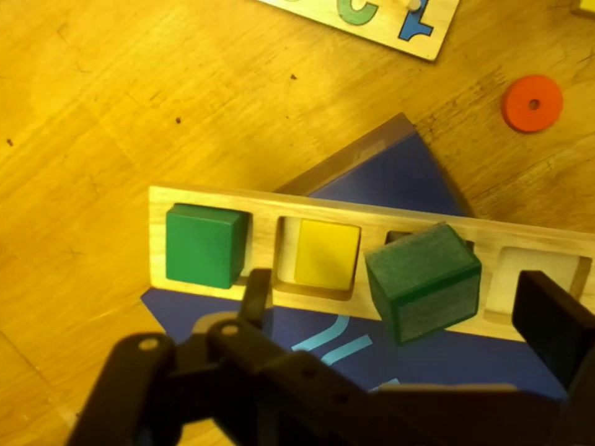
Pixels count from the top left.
Which direction word would mislead someone about where the dark green cube at (424, 278) is relative to the bright green cube at (198, 247), left or right?
left

If a tool must reach the yellow square block at (328, 254) from the side facing the orange disc, is that right or left, from the camera's view?
right

If the goal is to get the orange disc farther from the photo's vertical midline, should I tap its left or right side?
left

If the yellow square block at (328, 254) and the bright green cube at (198, 247) exchange spots in this image, where does the bright green cube at (198, 247) sit relative to the yellow square block at (328, 254), right or left?
right

Compared with the spot now at the image centre, does the dark green cube at (424, 278) slip out of the picture earlier or later when the camera turns left?
earlier

